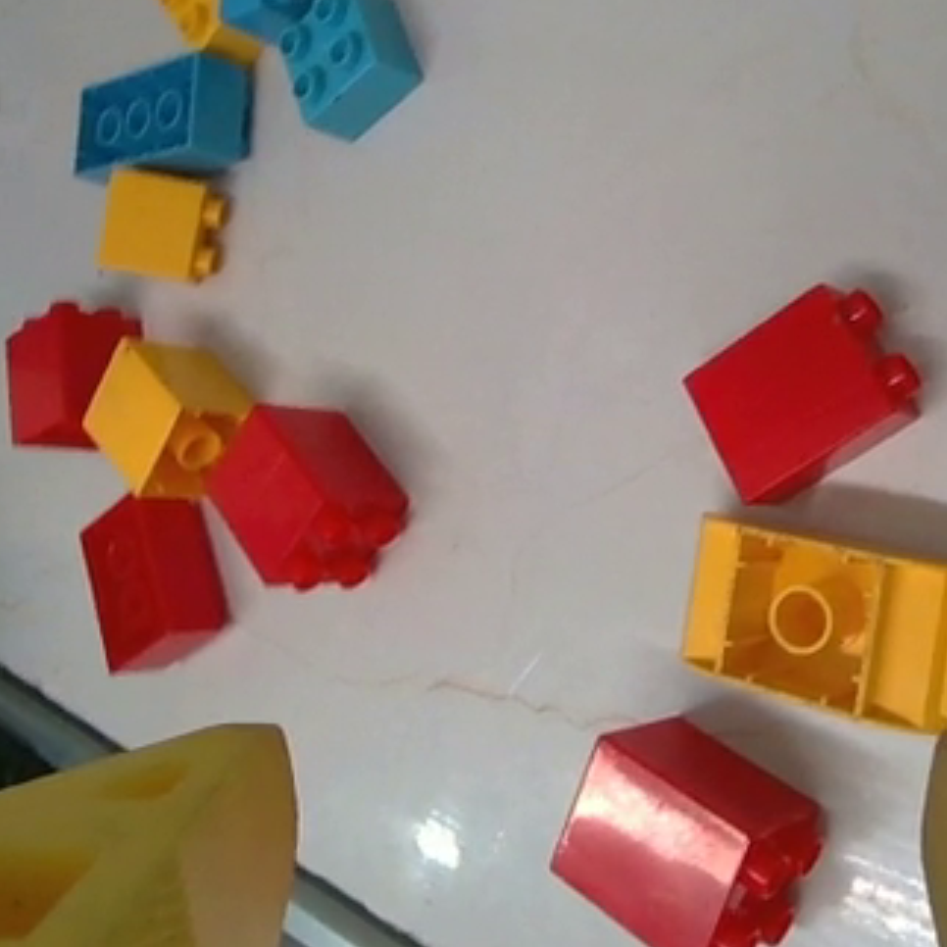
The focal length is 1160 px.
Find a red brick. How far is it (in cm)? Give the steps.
Location: (804, 389)
Edges: (715, 449), (883, 341)
Size in the image = √((883 − 715)² + (449 − 341)²) = 200 px
True size ≈ 4.1 cm
Depth = focal length × true size / size in the image = 1160 × 4.1 / 200 = 23.8 cm
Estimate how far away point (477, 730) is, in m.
0.29
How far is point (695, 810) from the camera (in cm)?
22.2
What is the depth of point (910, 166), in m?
0.24
